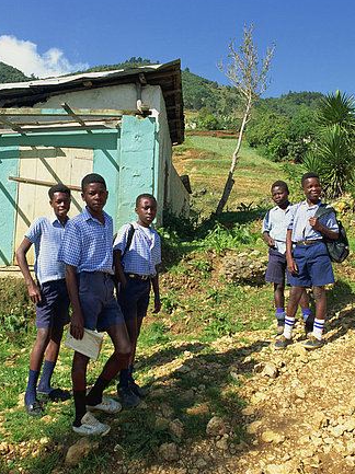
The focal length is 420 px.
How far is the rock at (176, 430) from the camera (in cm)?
285.5
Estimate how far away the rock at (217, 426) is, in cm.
286.9
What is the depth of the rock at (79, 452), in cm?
261.1
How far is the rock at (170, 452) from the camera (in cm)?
262.9
